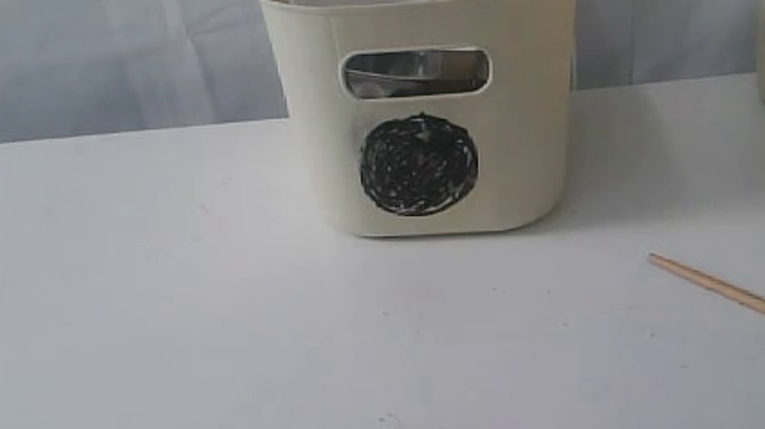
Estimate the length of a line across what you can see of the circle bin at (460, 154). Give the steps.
Actual size ≈ 15.6 cm
Opposite edges: (282, 82), (571, 59)
Apparent size = √((571 - 282)² + (82 - 59)²) = 290 px
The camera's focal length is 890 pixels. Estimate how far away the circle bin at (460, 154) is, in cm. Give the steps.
Depth = focal length · actual size / apparent size = 890 · 15.6 / 290 = 47.9 cm
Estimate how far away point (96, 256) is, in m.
0.549
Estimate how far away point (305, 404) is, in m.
0.408
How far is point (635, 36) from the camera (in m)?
0.756
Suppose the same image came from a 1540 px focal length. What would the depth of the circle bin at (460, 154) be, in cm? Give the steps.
Depth = focal length · actual size / apparent size = 1540 · 15.6 / 290 = 82.8 cm
